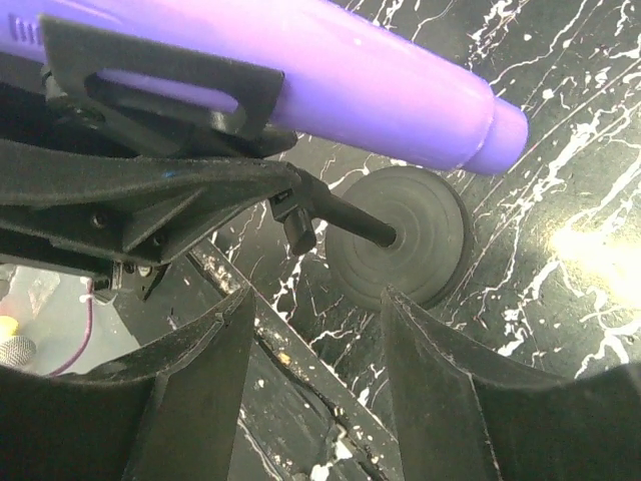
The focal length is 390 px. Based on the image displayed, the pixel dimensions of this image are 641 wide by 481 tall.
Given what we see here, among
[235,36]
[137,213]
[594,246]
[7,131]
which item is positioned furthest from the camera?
[594,246]

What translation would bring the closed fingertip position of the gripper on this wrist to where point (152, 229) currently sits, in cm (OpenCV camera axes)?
(-6.8, -2.6, 1.1)

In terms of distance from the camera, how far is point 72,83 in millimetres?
101

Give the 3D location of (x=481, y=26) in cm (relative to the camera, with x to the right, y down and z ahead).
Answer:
(12.3, -16.8, 29.9)

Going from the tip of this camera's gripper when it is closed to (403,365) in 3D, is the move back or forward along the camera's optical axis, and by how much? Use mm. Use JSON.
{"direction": "back", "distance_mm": 38}

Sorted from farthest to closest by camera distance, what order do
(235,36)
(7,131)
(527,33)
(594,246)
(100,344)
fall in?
(100,344)
(527,33)
(594,246)
(7,131)
(235,36)

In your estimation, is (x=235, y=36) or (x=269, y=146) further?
(x=269, y=146)

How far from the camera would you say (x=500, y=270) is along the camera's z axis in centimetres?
26.1

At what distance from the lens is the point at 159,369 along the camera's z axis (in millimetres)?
73

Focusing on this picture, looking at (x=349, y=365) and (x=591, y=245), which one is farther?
(x=349, y=365)

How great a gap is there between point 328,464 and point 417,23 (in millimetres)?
369

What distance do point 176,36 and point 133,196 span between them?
72mm

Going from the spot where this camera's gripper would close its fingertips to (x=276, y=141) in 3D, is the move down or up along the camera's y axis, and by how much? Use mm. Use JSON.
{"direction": "up", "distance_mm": 62}

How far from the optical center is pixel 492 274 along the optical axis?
0.865ft

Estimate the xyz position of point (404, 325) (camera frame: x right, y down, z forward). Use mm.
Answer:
(23, 22, 109)

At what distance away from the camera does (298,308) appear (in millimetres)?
345

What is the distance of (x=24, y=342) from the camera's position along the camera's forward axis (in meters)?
0.581

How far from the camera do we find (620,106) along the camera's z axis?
241mm

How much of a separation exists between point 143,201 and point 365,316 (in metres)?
0.200

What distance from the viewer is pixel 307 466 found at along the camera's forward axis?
12.38 inches

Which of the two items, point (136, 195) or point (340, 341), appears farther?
point (340, 341)

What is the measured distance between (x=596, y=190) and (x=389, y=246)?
0.457 feet

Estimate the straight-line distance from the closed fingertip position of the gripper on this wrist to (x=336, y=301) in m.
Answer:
0.179

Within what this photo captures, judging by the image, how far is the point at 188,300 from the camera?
42.9 cm

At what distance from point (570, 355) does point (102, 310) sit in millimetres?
519

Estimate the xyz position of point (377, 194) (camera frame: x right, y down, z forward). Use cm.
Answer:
(4.6, -4.1, 32.2)

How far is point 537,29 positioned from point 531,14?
1.4cm
